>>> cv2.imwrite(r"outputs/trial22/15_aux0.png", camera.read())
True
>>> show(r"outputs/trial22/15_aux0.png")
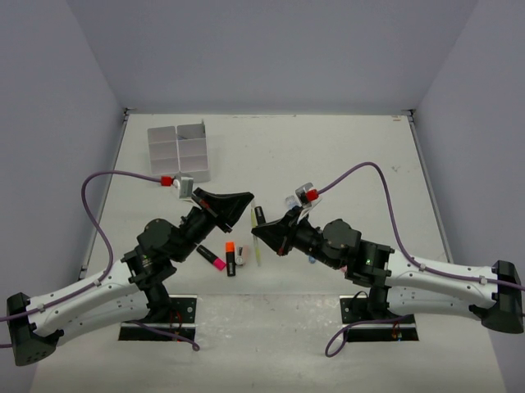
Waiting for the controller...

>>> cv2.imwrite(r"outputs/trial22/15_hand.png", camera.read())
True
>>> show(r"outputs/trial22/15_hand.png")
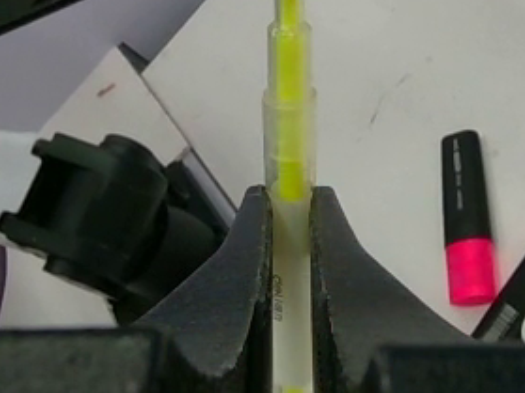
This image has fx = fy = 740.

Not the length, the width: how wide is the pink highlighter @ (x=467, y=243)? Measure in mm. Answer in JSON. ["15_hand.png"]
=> {"result_mm": 25}
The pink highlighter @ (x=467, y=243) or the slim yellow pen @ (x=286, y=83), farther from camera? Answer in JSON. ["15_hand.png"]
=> {"result": "pink highlighter"}
